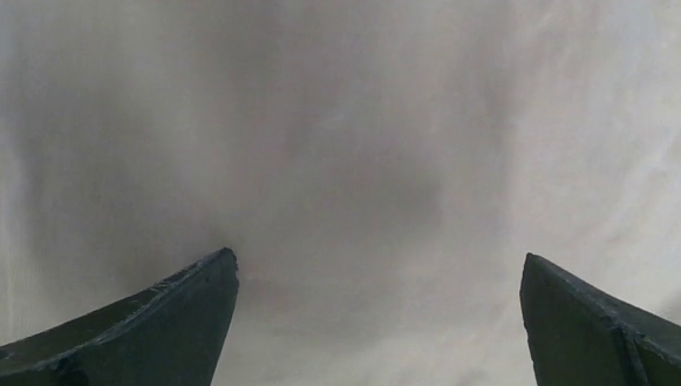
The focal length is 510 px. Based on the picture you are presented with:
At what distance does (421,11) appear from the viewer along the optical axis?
0.156 meters

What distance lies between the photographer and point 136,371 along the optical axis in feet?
0.303

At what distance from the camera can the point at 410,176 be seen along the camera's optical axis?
16.7 centimetres

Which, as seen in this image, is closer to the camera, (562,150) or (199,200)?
(199,200)

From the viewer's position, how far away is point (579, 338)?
0.101 meters

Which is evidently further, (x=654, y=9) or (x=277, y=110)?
(x=654, y=9)

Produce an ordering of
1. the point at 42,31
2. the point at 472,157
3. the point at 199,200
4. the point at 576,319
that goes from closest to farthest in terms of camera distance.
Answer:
the point at 576,319 < the point at 42,31 < the point at 199,200 < the point at 472,157

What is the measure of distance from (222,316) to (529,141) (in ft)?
0.395

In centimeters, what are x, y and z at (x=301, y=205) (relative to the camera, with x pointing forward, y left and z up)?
(15.8, 1.2, -0.4)

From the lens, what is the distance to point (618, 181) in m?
0.199

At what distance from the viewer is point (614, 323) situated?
0.294 feet

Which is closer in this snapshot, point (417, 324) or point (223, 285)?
point (223, 285)

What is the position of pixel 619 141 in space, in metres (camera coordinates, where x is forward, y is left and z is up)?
(0.194, -0.112, 0.021)

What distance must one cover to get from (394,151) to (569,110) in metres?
0.072

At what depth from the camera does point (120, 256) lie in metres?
0.144

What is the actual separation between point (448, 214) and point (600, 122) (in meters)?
0.073

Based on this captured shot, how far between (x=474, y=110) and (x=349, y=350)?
9.3cm

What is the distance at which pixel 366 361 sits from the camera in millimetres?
178

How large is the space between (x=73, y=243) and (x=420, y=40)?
11.5 cm

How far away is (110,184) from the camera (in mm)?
139

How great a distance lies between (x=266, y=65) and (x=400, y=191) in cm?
5.8

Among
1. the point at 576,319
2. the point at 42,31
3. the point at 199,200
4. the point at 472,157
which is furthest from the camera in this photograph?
the point at 472,157

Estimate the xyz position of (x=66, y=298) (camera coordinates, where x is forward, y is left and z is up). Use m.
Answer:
(0.142, 0.074, -0.029)
